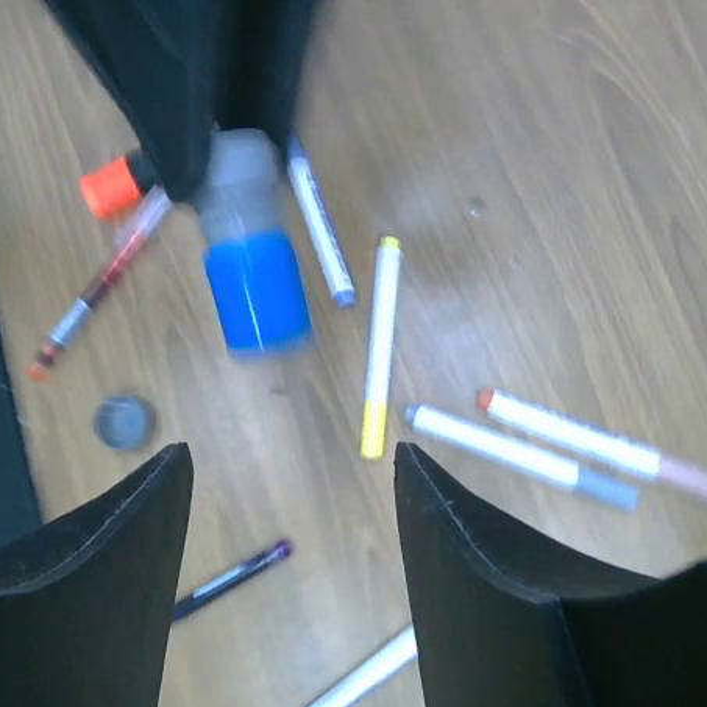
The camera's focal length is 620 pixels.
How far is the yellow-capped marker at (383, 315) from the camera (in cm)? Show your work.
Actual span ≈ 12.8 cm
Edges: (371, 459), (390, 237)
Apparent span = √((390 − 371)² + (459 − 237)²) = 223 px
Distance = focal length × actual span ÷ apparent span = 620 × 12.8 ÷ 223 = 35.6 cm
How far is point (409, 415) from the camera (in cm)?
34.0
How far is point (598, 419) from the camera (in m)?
0.317
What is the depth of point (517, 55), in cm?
35.3
